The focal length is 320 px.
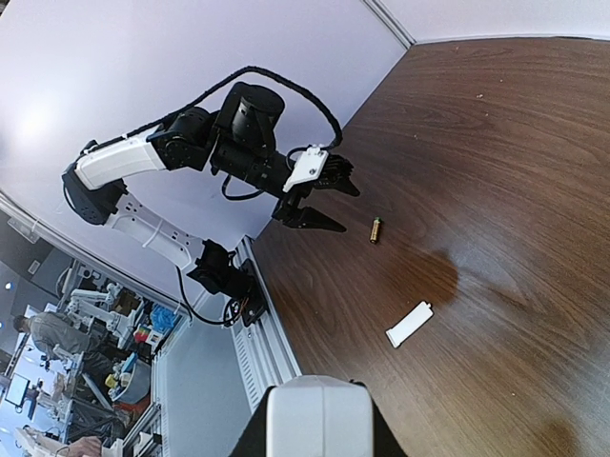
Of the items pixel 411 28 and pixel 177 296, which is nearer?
pixel 411 28

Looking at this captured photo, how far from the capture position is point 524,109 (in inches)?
14.98

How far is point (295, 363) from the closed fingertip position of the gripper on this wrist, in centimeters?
41.5

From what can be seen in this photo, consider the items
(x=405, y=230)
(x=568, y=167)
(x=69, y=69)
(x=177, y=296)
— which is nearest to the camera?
(x=568, y=167)

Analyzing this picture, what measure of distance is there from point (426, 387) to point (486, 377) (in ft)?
0.226

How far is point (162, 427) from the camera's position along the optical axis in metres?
0.678

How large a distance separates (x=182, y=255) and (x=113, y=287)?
92.9cm

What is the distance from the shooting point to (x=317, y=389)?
75 millimetres

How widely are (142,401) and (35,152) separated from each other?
162.9 centimetres

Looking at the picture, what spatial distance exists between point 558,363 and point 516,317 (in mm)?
67

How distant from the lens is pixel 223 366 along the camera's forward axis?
2.029ft

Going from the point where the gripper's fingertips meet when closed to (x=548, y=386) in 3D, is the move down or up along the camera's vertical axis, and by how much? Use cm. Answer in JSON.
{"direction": "down", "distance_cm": 8.8}

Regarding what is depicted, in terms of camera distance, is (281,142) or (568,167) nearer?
(568,167)

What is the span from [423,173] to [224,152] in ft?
0.989

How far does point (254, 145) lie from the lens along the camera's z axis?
1.264ft

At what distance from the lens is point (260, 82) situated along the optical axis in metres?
0.730

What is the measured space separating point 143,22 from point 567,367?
946 millimetres

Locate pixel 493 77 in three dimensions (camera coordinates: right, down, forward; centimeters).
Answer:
(32.1, -26.1, 46.1)

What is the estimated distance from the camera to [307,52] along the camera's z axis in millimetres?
750

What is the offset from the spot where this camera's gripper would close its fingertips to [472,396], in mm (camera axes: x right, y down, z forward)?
(158, 113, 168)

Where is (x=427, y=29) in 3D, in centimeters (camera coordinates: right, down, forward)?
(31.1, -52.0, 70.7)

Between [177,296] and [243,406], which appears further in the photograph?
[177,296]

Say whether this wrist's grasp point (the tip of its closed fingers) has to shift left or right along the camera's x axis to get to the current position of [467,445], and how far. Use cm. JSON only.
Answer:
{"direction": "right", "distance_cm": 14.9}

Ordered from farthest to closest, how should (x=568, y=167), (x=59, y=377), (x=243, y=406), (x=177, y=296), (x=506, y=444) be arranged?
(x=59, y=377) > (x=177, y=296) > (x=243, y=406) > (x=568, y=167) > (x=506, y=444)

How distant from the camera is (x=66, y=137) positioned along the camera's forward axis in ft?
2.013

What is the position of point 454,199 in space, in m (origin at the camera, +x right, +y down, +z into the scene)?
(0.198, -0.037, 0.413)

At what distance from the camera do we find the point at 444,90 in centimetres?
54.9
